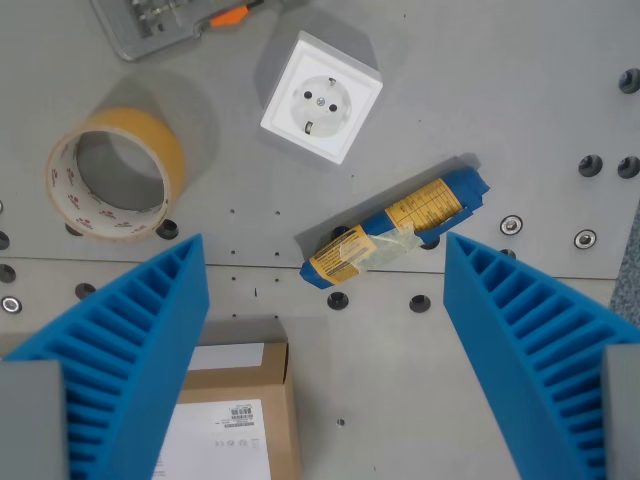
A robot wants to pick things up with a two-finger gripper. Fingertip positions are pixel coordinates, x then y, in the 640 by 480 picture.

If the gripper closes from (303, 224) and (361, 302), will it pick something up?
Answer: No

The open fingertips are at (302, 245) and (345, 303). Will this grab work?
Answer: No

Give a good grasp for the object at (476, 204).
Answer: [[374, 196], [408, 254]]

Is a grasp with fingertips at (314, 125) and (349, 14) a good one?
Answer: No

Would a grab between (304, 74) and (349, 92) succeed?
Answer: No

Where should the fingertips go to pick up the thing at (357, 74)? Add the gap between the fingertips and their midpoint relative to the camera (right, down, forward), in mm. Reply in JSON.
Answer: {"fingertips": [[265, 67], [372, 122]], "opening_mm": 83, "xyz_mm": [-2, -104, 418]}

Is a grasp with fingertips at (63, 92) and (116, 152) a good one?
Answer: Yes

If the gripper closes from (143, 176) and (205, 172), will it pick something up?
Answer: Yes

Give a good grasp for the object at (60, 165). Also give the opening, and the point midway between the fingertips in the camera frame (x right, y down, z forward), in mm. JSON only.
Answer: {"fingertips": [[149, 194], [180, 219]], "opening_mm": 29, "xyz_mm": [-118, -29, 452]}

